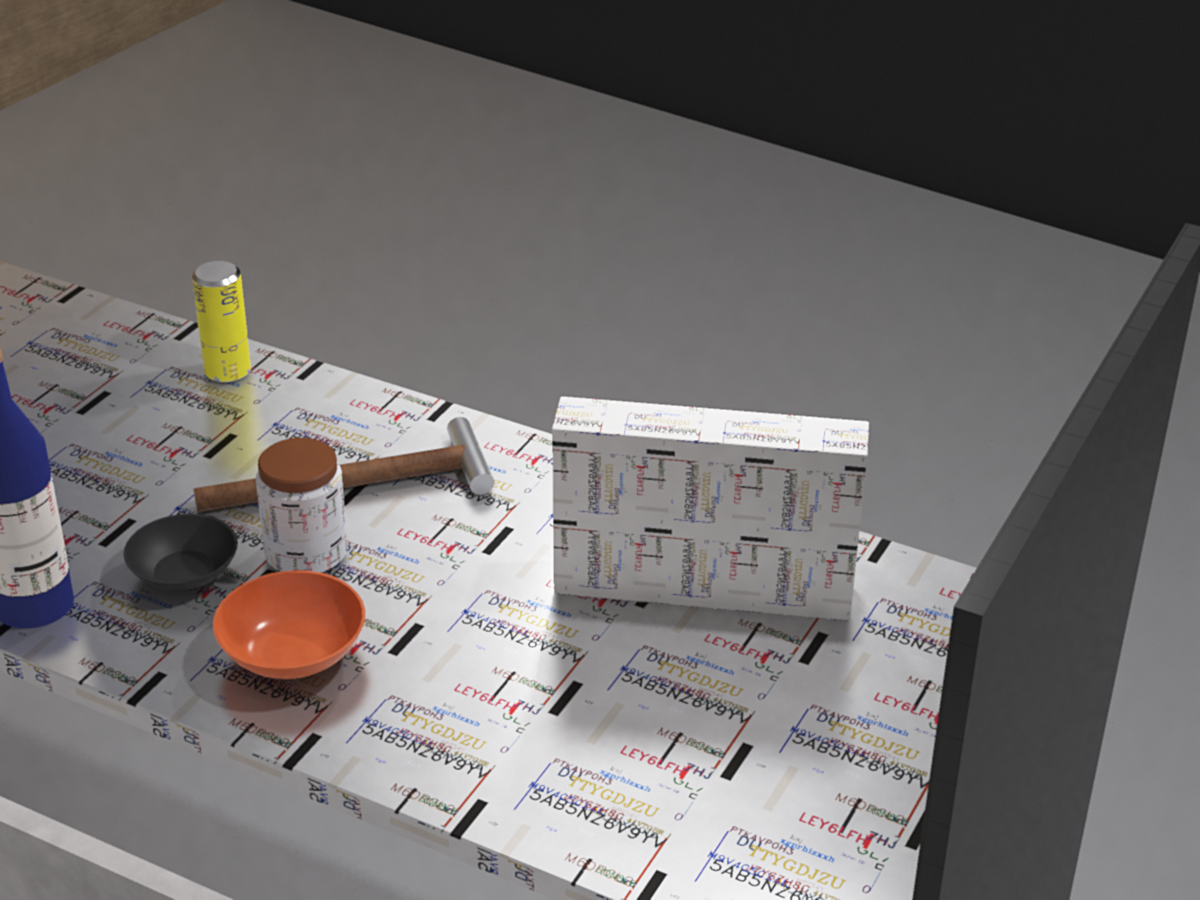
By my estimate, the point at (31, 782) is 3.1 m from the camera.
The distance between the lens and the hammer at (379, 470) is 2.1 m.
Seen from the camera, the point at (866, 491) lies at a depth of 3.7 m.
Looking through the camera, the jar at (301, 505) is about 2.0 m away.
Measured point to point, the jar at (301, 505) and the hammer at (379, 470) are 0.2 m apart.
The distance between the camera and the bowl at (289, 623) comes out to 2.0 m.
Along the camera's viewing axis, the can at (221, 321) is 2.3 m out.
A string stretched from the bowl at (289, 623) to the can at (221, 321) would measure 0.4 m.
